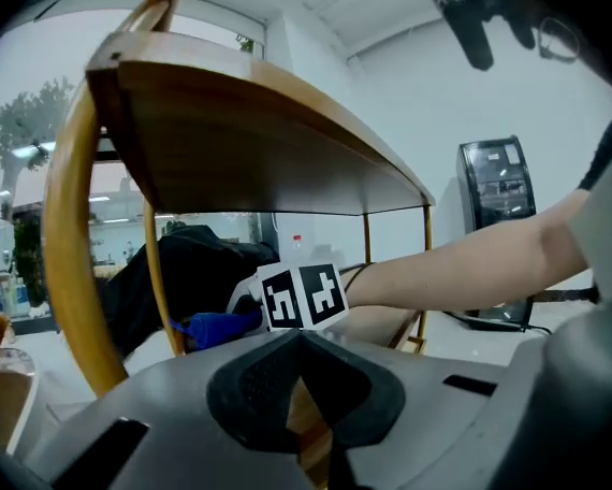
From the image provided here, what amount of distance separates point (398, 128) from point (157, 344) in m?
1.897

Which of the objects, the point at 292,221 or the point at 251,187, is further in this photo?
the point at 292,221

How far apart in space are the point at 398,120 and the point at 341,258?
1.395 meters

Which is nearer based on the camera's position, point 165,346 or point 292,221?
point 165,346

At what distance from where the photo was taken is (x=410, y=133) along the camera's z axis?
3.673 ft

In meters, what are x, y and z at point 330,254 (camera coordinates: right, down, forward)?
(0.104, 0.039, 0.691)

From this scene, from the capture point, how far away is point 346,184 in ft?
0.663

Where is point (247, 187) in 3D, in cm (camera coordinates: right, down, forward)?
(-6.8, -6.8, 17.8)

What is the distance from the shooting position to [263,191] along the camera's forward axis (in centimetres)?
20.5

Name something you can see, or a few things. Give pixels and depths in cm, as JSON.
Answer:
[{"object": "cloth", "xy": [213, 326], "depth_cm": 17.4}]

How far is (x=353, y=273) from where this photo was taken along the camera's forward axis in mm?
200

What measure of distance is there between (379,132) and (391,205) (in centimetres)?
128.8

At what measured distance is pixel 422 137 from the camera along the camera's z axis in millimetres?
1067

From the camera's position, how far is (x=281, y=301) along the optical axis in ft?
0.450

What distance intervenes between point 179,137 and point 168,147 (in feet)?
0.047

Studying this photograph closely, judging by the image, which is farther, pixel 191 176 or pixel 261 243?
pixel 261 243

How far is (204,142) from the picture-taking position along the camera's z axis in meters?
0.074

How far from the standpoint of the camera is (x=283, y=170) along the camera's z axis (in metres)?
0.138
